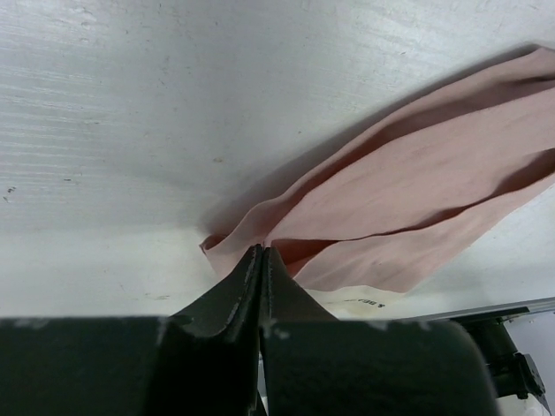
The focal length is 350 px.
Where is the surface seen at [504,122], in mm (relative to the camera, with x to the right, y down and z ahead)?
(91, -34, 138)

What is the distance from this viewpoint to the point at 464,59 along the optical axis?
116 mm

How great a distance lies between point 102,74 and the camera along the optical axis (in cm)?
9.2

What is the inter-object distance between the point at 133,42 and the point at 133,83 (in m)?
0.012

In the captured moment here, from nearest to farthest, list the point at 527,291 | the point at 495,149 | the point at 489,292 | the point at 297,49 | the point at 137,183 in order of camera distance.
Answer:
1. the point at 297,49
2. the point at 137,183
3. the point at 495,149
4. the point at 489,292
5. the point at 527,291

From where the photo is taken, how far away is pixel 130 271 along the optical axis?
0.185m

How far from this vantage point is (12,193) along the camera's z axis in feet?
0.395

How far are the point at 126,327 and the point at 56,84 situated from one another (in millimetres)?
86

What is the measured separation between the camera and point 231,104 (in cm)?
11.0

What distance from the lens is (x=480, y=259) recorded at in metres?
0.310

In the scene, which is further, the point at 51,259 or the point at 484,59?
the point at 51,259

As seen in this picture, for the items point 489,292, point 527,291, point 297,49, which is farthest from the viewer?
point 527,291

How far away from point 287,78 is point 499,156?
0.378 ft

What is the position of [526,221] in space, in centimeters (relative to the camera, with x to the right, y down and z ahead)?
(18.6, 1.0, 25.7)

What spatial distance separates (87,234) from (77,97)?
0.073 m

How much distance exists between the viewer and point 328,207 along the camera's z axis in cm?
16.2

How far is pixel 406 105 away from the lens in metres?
0.125

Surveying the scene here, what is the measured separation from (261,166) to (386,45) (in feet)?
0.201

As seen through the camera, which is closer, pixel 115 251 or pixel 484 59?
pixel 484 59

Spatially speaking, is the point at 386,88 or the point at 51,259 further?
the point at 51,259

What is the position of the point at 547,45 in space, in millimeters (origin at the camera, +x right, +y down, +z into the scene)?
(93, -56, 119)

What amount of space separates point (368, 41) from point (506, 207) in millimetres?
157

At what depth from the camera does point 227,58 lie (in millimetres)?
97
